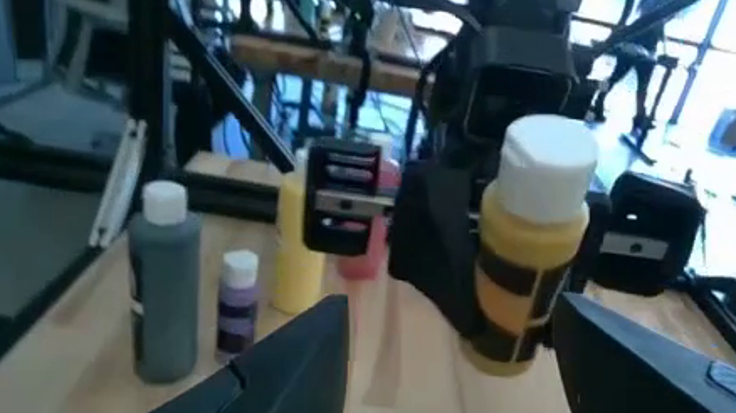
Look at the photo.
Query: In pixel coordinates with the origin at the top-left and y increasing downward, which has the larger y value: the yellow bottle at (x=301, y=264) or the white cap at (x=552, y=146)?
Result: the yellow bottle
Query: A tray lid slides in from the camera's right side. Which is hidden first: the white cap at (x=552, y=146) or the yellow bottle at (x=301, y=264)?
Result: the white cap
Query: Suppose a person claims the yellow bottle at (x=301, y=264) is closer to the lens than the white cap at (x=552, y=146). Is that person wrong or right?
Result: wrong
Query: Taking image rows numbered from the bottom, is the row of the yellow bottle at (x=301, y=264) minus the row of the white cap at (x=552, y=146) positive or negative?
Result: negative
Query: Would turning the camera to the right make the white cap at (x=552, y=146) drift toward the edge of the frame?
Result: no
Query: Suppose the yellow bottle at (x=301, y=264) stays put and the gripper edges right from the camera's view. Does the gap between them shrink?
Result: no
